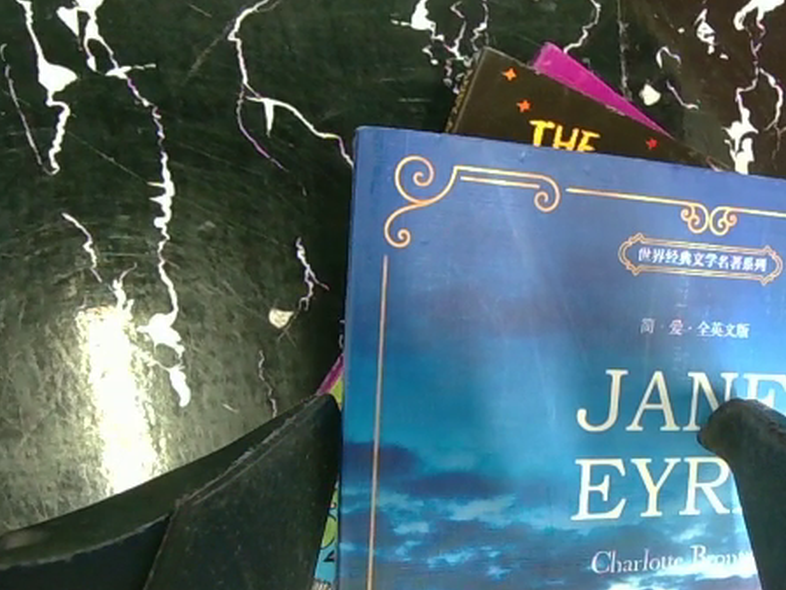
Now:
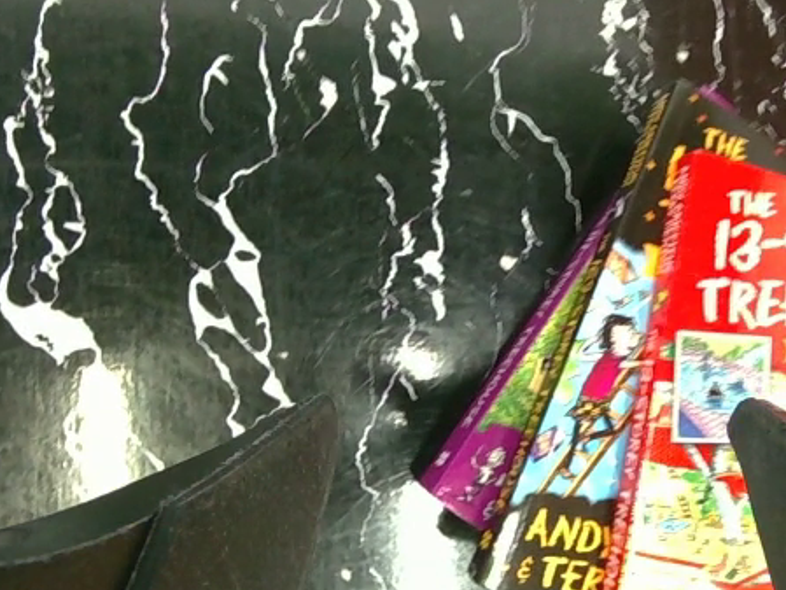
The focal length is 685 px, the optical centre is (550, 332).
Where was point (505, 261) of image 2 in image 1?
[275, 316]
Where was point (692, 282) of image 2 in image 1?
hidden
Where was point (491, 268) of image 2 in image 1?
[254, 328]
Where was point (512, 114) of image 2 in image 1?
[268, 103]
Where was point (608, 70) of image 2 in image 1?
[419, 22]
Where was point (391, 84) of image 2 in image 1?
[69, 75]
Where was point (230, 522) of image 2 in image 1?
on the gripper
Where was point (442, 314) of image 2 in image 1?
[186, 397]
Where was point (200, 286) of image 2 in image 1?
out of view
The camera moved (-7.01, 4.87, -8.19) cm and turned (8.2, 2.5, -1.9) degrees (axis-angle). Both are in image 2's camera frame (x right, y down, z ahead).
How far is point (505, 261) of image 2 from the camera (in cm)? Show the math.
Match in image 1: (275, 316)
Lens distortion: small
Corrected for the turn = (275, 316) rotated by (-8.2, -2.5, 1.9) degrees = (237, 405)
Shift in x = 237 - 505 = -268 px
Pixels from centre = 237 - 550 = -313 px
Depth = (focal length × move right - pixels from centre × move ahead) / shift = (685 × (-7.01) - (-313) × (-8.19)) / (-268) = (-4801.85 - 2563.47) / (-268) = -7365.32 / (-268) = 27.5 cm
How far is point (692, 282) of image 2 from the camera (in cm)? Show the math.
Match in image 1: hidden, so can't triangulate
Depth ≈ 23.6 cm
